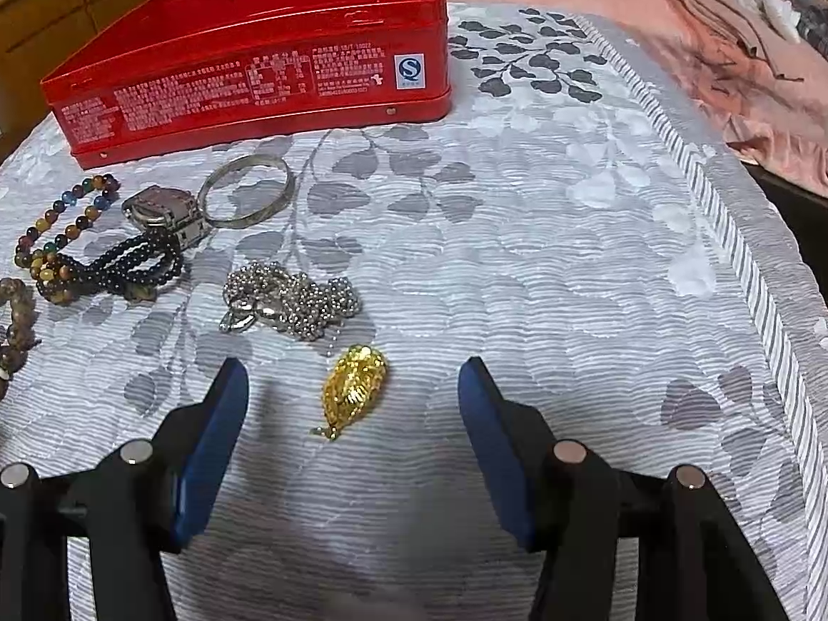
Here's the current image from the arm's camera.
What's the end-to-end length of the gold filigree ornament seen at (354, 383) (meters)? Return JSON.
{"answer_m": 0.030}
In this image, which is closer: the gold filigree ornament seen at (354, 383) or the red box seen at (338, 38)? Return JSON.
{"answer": "gold filigree ornament"}
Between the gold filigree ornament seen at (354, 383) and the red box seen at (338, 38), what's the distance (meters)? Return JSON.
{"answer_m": 0.157}
